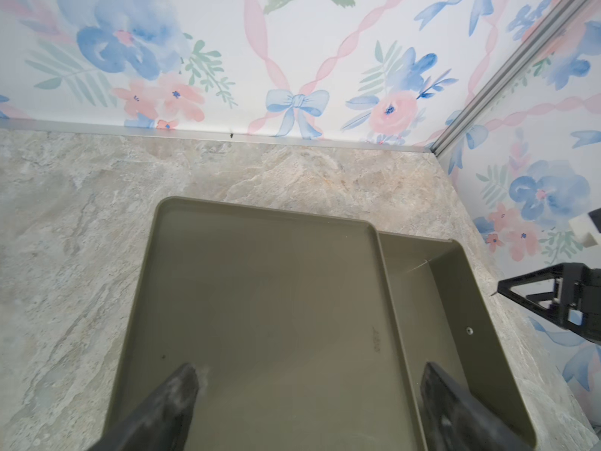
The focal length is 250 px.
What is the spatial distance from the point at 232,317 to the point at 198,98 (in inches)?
17.57

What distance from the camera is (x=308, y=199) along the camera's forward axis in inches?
20.53

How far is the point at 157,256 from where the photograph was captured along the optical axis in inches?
7.26

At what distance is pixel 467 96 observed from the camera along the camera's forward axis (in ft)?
2.161

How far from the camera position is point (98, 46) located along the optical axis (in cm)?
39.3

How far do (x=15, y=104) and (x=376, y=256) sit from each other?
23.30 inches

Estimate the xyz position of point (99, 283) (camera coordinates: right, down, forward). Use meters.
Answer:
(-0.265, 0.072, 0.345)

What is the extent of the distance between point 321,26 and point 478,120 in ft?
1.722

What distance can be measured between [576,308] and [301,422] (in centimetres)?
31.1

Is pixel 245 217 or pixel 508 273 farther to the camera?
pixel 508 273

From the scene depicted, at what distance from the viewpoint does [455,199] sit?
0.682 m

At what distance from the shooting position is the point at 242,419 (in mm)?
155

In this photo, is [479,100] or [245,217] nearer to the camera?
[245,217]

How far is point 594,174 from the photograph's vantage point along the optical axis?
48.9 cm

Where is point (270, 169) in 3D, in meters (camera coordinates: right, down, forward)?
(-0.061, -0.108, 0.530)

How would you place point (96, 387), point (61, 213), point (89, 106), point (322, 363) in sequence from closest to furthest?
point (322, 363) → point (96, 387) → point (61, 213) → point (89, 106)

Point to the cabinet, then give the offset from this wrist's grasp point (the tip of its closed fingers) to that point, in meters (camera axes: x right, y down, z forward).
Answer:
[260, 305], offset (-0.034, 0.004, 0.095)

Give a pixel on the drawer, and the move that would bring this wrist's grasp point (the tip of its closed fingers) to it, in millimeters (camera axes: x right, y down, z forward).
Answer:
(459, 297), offset (193, 31, 208)

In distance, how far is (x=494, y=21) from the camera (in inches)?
20.07
